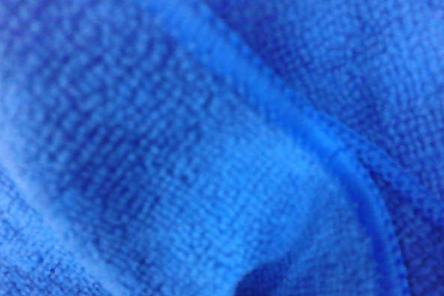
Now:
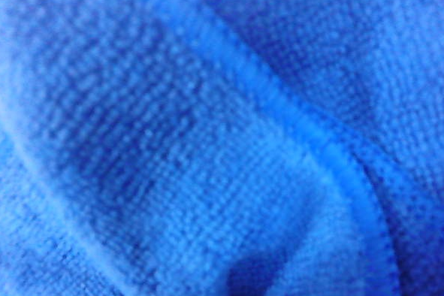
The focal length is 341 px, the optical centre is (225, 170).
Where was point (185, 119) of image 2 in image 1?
moved
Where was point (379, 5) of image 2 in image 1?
moved
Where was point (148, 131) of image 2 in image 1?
moved
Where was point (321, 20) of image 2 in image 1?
moved
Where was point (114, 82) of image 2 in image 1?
moved
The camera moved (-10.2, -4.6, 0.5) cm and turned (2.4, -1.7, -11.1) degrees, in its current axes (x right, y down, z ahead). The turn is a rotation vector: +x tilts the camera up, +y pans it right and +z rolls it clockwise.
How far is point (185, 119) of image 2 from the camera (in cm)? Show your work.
Same point in image 1: it moved, so can't triangulate
Depth by eye: about 8.3 cm
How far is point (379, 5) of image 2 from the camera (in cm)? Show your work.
Same point in image 1: it moved, so can't triangulate
Depth by eye: about 7.3 cm
